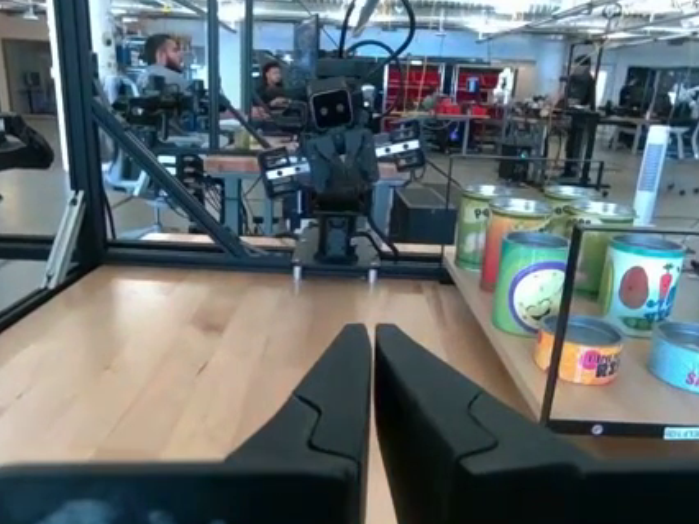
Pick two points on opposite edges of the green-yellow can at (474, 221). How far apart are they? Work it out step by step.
Real size ≈ 10.6 cm
Endpoints: (457, 264), (489, 186)
Apparent size = √((489 - 457)² + (264 - 186)²) = 84 px
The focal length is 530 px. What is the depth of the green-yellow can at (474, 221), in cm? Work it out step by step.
Depth = focal length · real size / apparent size = 530 · 10.6 / 84 = 66.9 cm
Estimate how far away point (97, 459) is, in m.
0.38
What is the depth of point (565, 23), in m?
4.84
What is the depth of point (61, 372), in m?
0.49
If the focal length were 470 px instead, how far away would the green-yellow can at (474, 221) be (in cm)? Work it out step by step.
Depth = focal length · real size / apparent size = 470 · 10.6 / 84 = 59.3 cm
